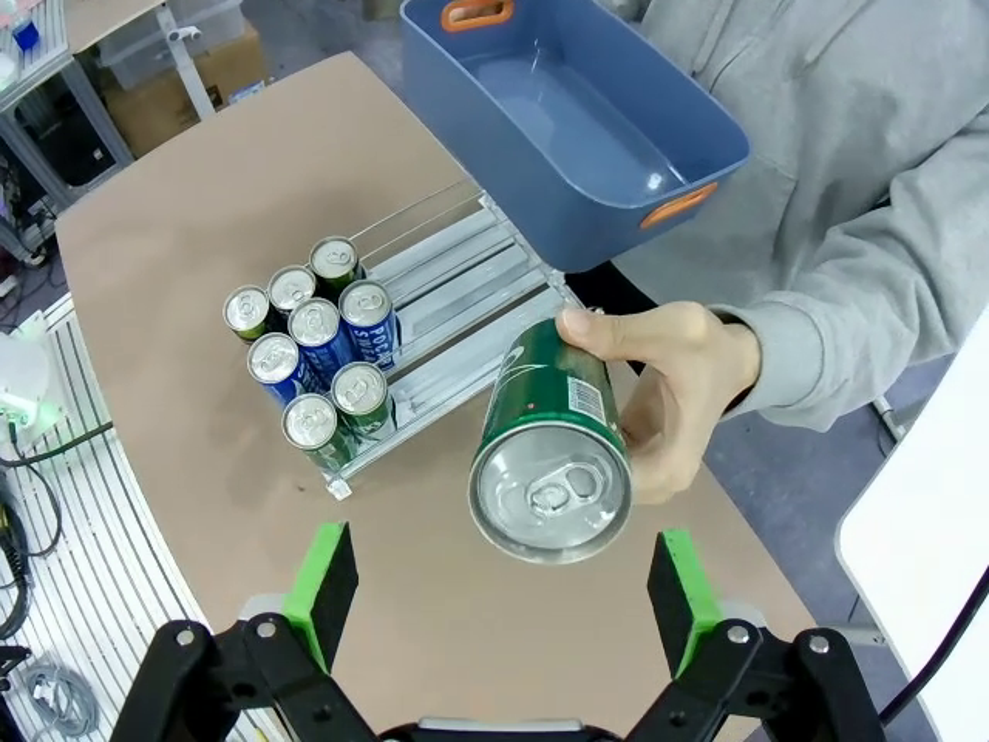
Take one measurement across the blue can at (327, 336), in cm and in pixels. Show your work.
Actual span ≈ 4.4 cm
Edge pixels: (303, 352), (341, 328)
Apparent span = √((341 − 303)² + (352 − 328)²) = 45 px
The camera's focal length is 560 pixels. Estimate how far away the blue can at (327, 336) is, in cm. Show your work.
Depth = focal length × actual span / apparent span = 560 × 4.4 / 45 = 54.8 cm
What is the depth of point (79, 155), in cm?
146.3
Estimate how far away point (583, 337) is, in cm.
23.2
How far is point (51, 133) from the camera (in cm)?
148.4
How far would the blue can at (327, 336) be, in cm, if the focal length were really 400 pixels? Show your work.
Depth = focal length × actual span / apparent span = 400 × 4.4 / 45 = 39.1 cm
